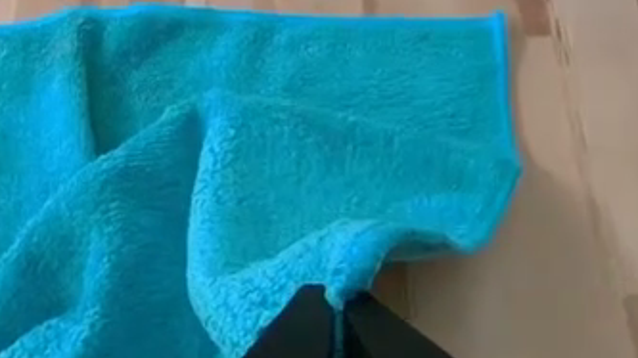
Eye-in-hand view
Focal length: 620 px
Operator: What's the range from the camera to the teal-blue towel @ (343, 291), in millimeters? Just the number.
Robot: 99
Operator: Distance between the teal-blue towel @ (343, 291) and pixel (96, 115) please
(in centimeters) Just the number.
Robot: 22
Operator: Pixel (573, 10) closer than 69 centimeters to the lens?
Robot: yes
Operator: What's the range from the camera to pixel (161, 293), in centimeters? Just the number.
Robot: 23
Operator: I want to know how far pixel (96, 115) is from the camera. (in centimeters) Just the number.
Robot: 28
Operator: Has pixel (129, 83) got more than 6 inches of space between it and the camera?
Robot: yes
